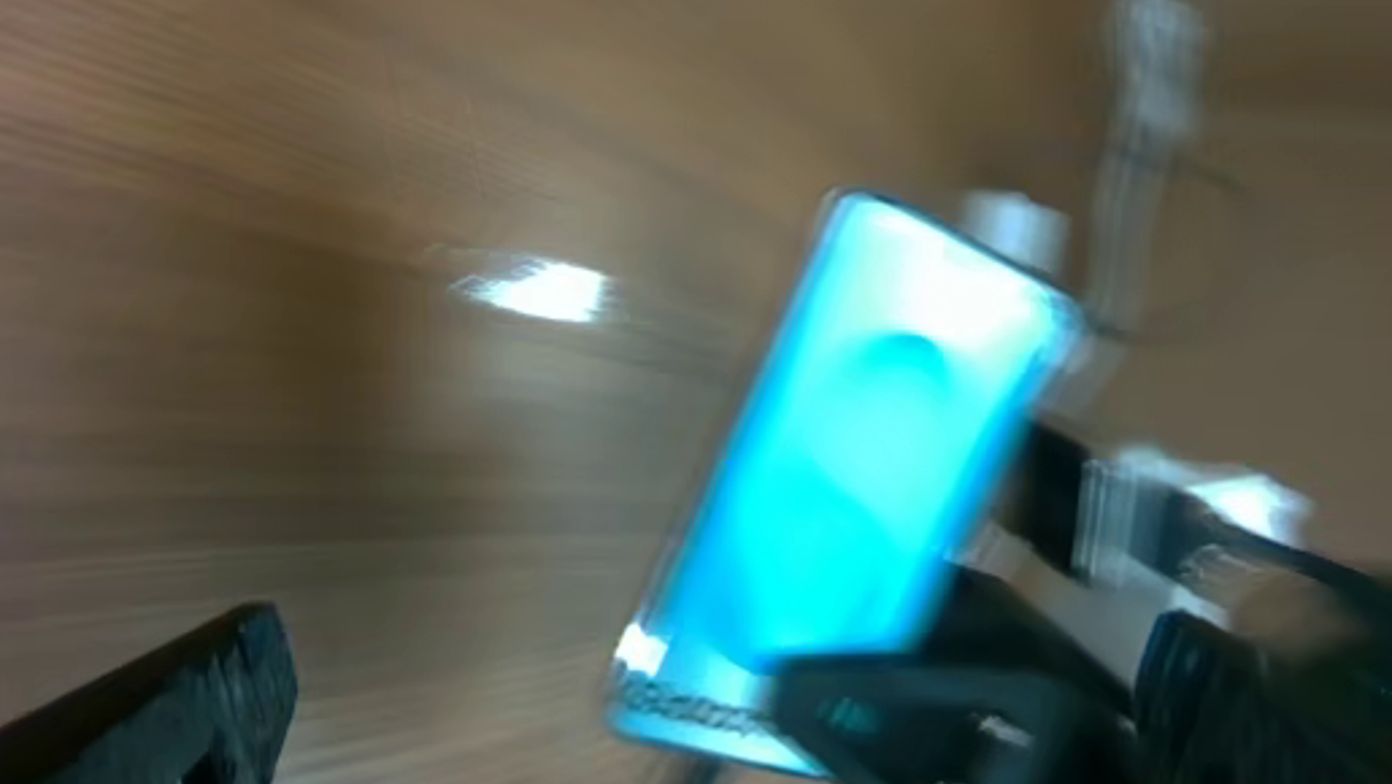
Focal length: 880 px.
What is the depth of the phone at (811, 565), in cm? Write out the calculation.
Real size ≈ 14.2 cm
Edge pixels: (722, 756), (965, 238)
Size in the image = √((965 − 722)² + (756 − 238)²) = 572 px
Depth = focal length × real size ÷ size in the image = 880 × 14.2 ÷ 572 = 21.8 cm
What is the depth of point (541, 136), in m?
0.266
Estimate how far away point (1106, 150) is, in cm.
77.4
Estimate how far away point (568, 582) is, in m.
0.318
